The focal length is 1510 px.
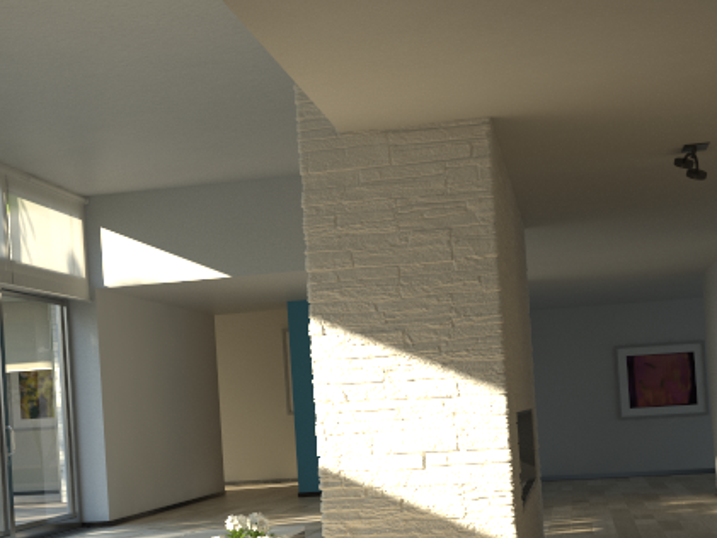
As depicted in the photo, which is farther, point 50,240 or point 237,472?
point 237,472

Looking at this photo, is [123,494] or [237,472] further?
[237,472]

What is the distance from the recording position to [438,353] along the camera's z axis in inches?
218

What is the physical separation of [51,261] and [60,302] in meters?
0.94

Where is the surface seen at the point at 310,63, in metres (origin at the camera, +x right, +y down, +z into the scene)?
(-0.14, -0.60, 4.52)

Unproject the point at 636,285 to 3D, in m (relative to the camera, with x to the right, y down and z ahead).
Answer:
(2.59, 0.17, 14.77)

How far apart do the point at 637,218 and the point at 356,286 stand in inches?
156

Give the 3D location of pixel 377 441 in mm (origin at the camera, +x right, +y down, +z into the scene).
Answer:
(68, 632, 5550)

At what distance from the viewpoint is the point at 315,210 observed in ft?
18.5

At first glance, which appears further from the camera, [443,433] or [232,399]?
[232,399]

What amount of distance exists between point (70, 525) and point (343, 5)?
1012 centimetres

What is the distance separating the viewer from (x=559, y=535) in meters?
10.4

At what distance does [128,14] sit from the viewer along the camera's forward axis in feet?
25.8

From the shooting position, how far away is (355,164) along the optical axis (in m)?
5.64

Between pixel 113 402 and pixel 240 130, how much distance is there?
3.82 meters

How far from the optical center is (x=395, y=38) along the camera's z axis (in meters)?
4.31

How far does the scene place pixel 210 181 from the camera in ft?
44.4

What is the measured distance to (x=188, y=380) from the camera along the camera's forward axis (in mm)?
16894

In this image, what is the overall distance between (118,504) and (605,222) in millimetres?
6388

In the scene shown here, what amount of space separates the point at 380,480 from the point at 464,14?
6.65ft

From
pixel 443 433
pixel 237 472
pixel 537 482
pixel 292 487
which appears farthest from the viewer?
pixel 237 472

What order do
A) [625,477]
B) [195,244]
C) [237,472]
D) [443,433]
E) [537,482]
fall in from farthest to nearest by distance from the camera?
[237,472] → [625,477] → [195,244] → [537,482] → [443,433]

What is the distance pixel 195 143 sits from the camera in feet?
38.2
